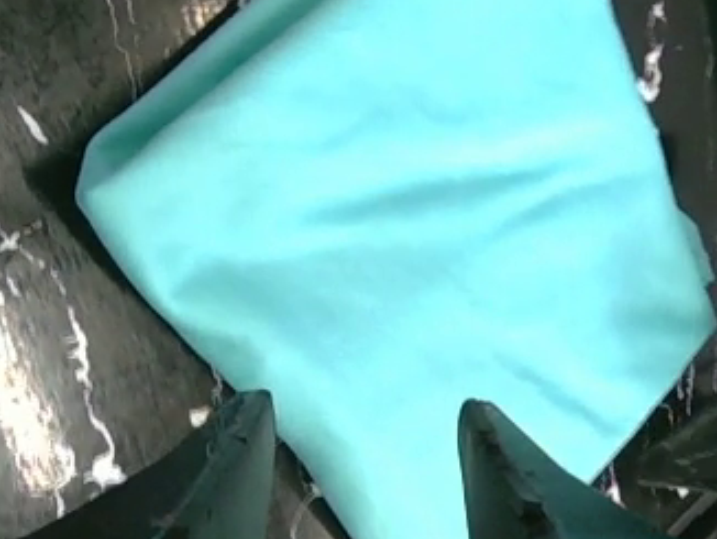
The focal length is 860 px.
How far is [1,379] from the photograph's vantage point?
0.704 feet

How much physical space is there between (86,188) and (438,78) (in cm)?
11.3

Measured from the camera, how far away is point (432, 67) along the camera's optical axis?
0.26 m

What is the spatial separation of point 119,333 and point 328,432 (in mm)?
67

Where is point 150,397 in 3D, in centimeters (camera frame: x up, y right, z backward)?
(-3.6, -5.9, -24.3)

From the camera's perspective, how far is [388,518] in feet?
0.92

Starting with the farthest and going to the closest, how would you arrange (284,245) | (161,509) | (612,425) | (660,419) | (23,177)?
(660,419), (612,425), (284,245), (23,177), (161,509)

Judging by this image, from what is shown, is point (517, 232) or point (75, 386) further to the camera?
point (517, 232)

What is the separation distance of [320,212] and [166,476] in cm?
14.5

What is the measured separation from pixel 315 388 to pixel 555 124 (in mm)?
129

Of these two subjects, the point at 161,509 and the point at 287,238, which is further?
the point at 287,238

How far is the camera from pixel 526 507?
9.3 cm

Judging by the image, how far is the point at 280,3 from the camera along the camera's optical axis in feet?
0.77

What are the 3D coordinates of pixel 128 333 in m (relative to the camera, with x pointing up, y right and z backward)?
(-0.018, -0.063, -0.235)

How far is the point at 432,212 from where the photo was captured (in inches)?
10.68

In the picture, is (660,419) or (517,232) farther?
(660,419)

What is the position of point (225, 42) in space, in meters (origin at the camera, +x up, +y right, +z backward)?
(0.059, -0.035, -0.227)

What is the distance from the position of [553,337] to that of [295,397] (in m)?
0.12

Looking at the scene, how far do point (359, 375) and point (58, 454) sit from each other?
0.289 ft

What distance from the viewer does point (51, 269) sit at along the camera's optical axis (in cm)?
21.9

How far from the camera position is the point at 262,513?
0.433 feet

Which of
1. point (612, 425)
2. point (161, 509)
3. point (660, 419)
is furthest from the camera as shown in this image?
point (660, 419)

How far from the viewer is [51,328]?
0.725ft
